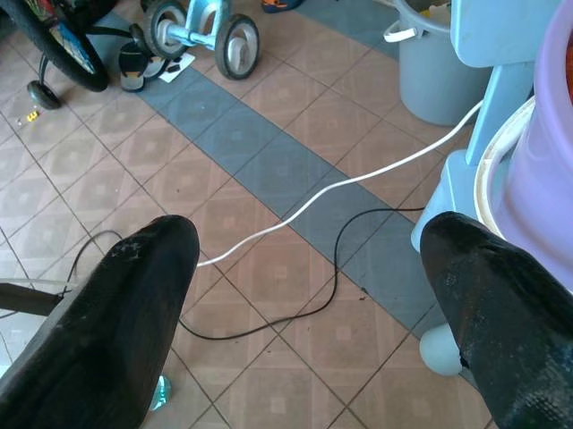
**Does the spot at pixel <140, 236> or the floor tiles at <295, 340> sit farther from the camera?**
the floor tiles at <295, 340>

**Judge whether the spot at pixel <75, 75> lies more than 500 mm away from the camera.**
yes

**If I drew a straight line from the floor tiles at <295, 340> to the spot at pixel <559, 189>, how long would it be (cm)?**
65.7 cm

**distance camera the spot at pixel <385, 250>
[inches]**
32.5 in

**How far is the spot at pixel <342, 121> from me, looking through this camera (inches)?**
38.7 in

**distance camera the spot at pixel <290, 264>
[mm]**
863 mm

